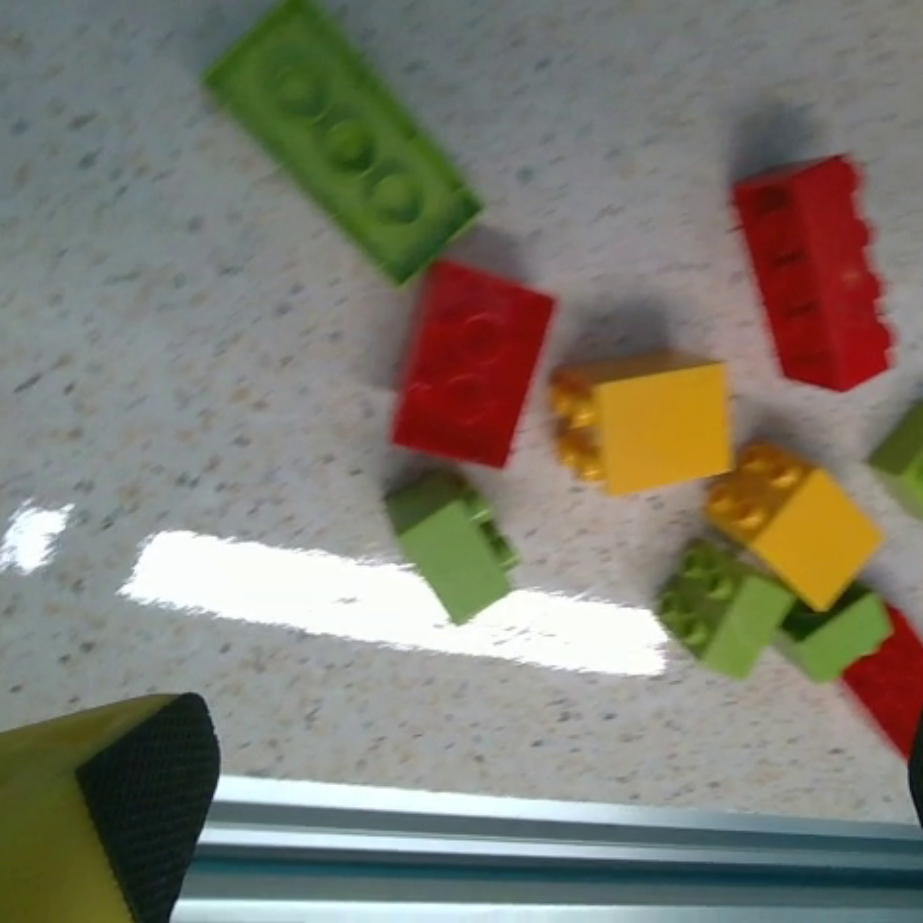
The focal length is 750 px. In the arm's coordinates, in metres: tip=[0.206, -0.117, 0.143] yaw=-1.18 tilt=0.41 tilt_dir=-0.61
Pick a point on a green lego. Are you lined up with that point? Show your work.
Green lego: pixel (293, 81)
Going straight down, the gripper lands at: (413, 484)
Error right in the image ~ -0.023 m
Error up in the image ~ 0.098 m
Image right, in the arm's axes = (cos(yaw), sin(yaw)) = (cos(-1.18), sin(-1.18)) = (0.381, -0.925)
Image up, in the arm's axes = (-sin(yaw), cos(yaw)) = (0.925, 0.381)
Move = error right * image right + error up * image up = -0.023 * (0.381, -0.925) + 0.098 * (0.925, 0.381) = (0.082, 0.059) m
New position = tip + move = (0.206, -0.117) + (0.082, 0.059) = (0.288, -0.058) m
Distance to move = sqrt(0.082**2 + 0.059**2) = 0.101 m
Lined up (within 0.02 m)? 0.101 >= 0.02, so no
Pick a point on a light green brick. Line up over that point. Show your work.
Light green brick: pixel (450, 539)
Going straight down, the gripper lands at: (413, 484)
Error right in the image ~ 0.007 m
Error up in the image ~ -0.010 m
Image right, in the arm's axes = (cos(yaw), sin(yaw)) = (cos(-1.18), sin(-1.18)) = (0.381, -0.925)
Image up, in the arm's axes = (-sin(yaw), cos(yaw)) = (0.925, 0.381)
Move = error right * image right + error up * image up = 0.007 * (0.381, -0.925) + (-0.010) * (0.925, 0.381) = (-0.007, -0.010) m
New position = tip + move = (0.206, -0.117) + (-0.007, -0.010) = (0.199, -0.127) m
Distance to move = sqrt((-0.007)**2 + (-0.010)**2) = 0.012 m
Lined up before moving (within 0.02 m)? 0.012 < 0.02, so yes
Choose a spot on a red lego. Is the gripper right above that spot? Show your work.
Red lego: pixel (481, 325)
Going straight down, the gripper lands at: (413, 484)
Error right in the image ~ 0.018 m
Error up in the image ~ 0.042 m
Image right, in the arm's axes = (cos(yaw), sin(yaw)) = (cos(-1.18), sin(-1.18)) = (0.381, -0.925)
Image up, in the arm's axes = (-sin(yaw), cos(yaw)) = (0.925, 0.381)
Move = error right * image right + error up * image up = 0.018 * (0.381, -0.925) + 0.042 * (0.925, 0.381) = (0.046, -0.001) m
New position = tip + move = (0.206, -0.117) + (0.046, -0.001) = (0.252, -0.118) m
Distance to move = sqrt(0.046**2 + (-0.001)**2) = 0.046 m
Lined up (within 0.02 m)? 0.046 >= 0.02, so no
